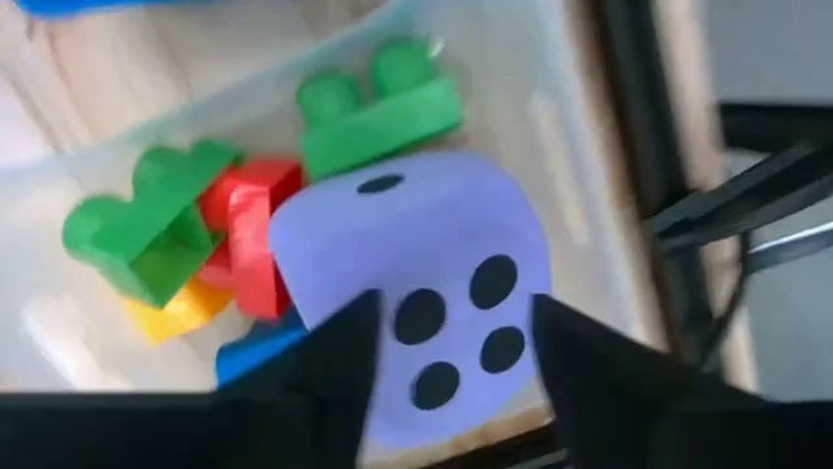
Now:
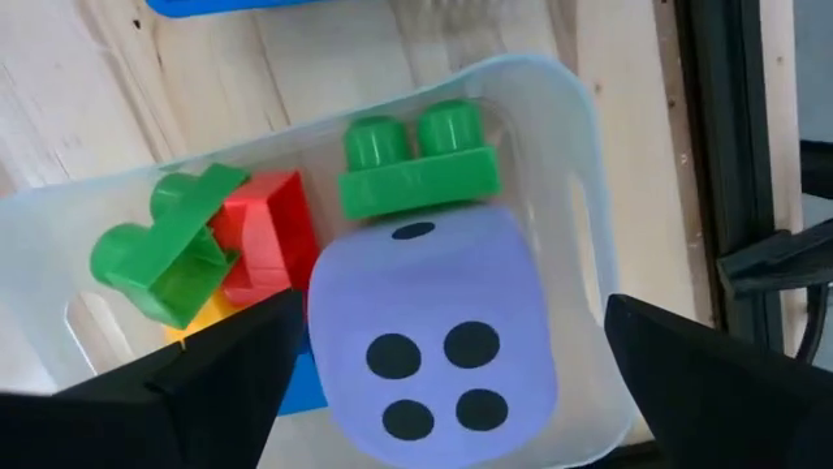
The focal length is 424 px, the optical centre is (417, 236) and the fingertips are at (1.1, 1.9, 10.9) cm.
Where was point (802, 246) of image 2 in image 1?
[722, 199]
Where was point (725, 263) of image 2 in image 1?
[651, 225]
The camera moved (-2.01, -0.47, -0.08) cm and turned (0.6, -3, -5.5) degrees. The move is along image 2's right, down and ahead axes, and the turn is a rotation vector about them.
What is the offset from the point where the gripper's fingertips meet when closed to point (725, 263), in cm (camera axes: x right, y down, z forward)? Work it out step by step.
Match in image 1: (651, 225)
Lens distortion: small
With the camera's turn undone = (651, 225) rotated by (-0.6, 3, 5.5) degrees = (681, 253)
Shift in x = 681 − 725 = -44 px
Pixels from centre = 681 − 417 = 264 px
Depth = (focal length × move right − pixels from centre × move ahead) / shift = (424 × (-2.01) − 264 × (-0.08)) / (-44) = (-852.24 − (-21.12)) / (-44) = -831.12 / (-44) = 18.9 cm
Right of the camera ≈ 13.9 cm
Down from the camera ≈ 1.2 cm
From the fingertips = (right, down, depth) − fingertips = (13.9, 1.2, 18.9) − (1.1, 1.9, 10.9) = (12.8, -0.7, 8.0) cm
Between the fingers? no
